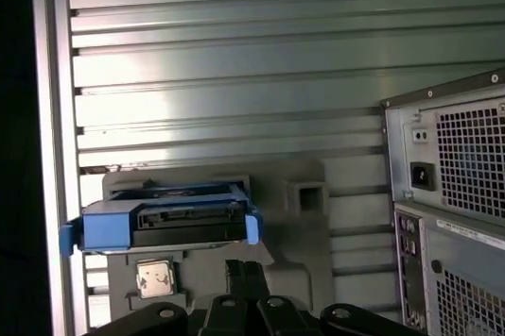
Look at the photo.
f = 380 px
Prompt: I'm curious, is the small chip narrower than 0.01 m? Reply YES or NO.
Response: NO

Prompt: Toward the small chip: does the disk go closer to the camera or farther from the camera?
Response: Farther

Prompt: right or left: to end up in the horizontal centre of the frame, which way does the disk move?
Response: Right

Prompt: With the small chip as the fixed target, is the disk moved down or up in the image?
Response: Down

